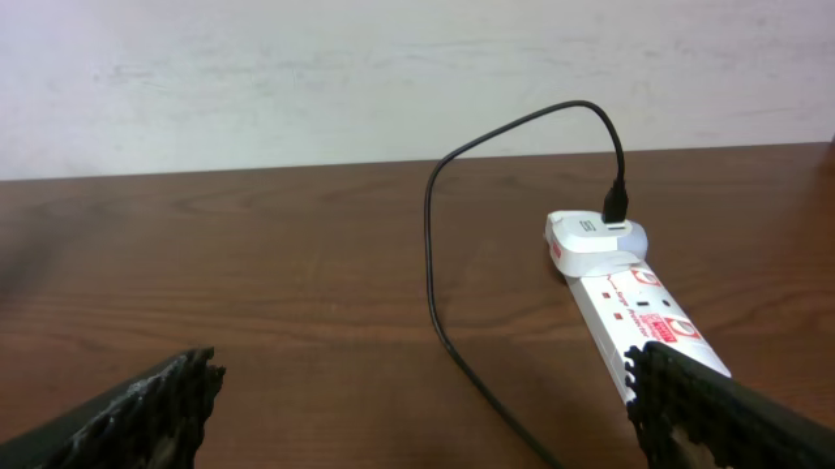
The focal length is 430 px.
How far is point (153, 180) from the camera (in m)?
0.626
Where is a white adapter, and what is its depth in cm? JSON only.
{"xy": [595, 248], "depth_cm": 32.7}
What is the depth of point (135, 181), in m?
0.626
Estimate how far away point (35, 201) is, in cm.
58.9
